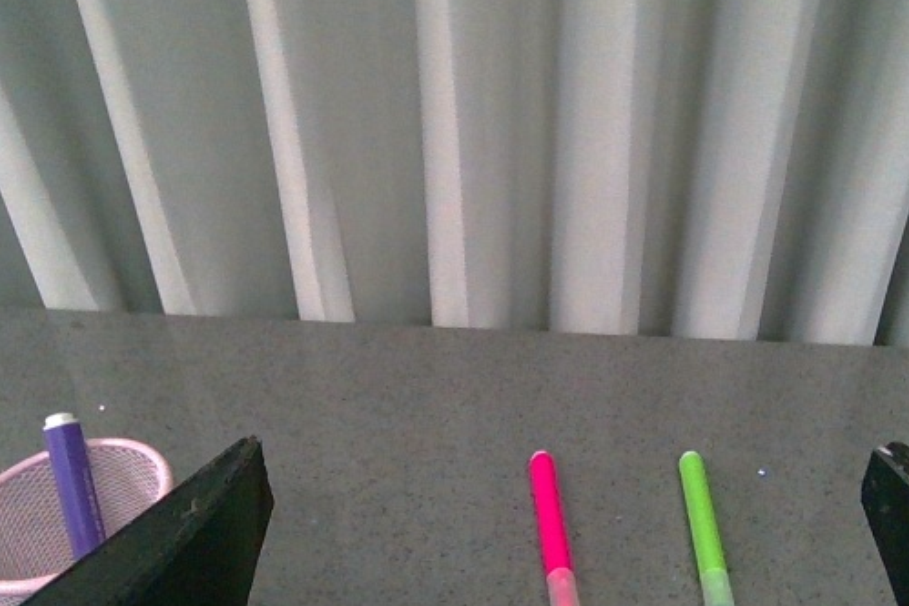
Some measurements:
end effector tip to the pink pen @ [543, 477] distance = 15 in
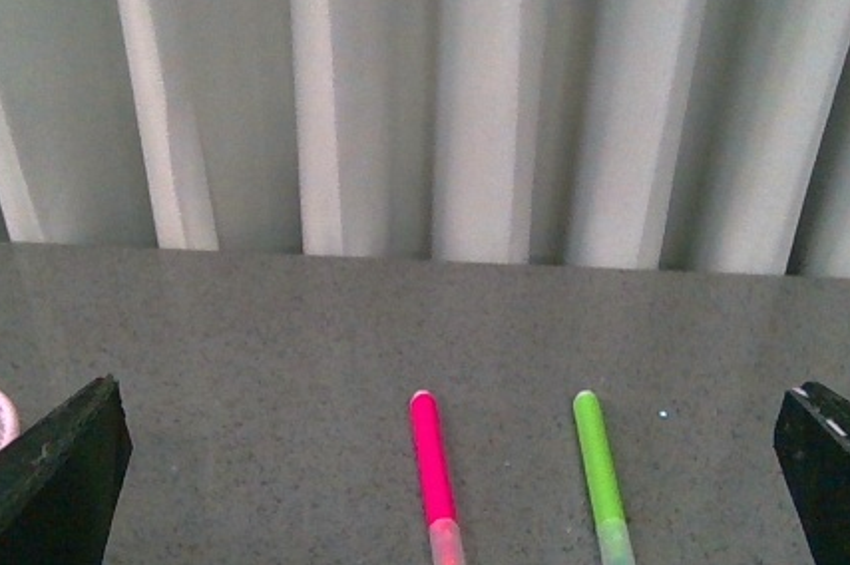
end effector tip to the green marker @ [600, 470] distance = 14 in
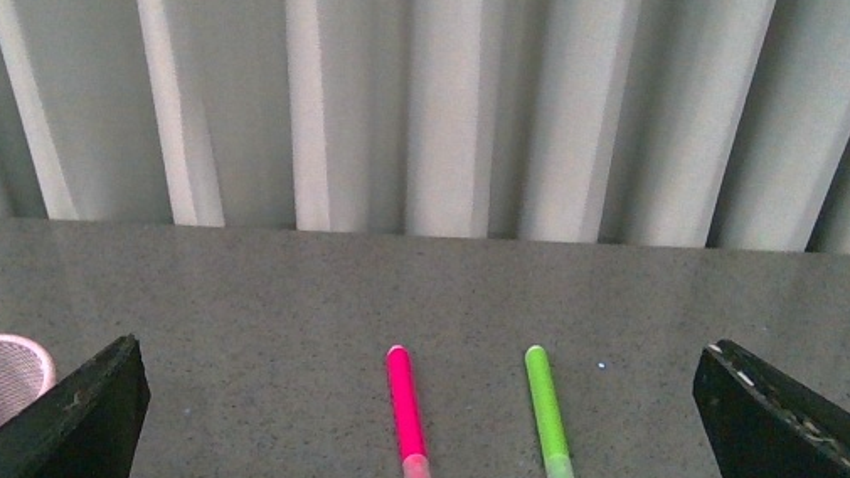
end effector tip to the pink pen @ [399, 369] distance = 15 in
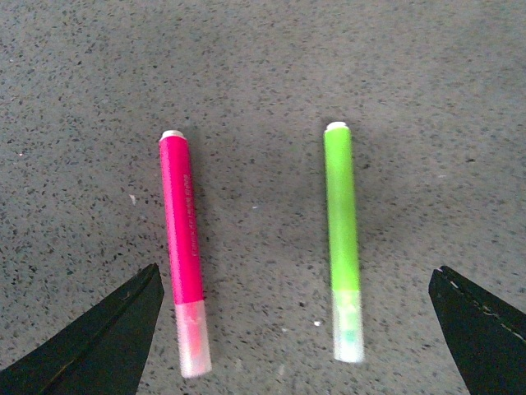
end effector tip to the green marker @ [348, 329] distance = 3 in
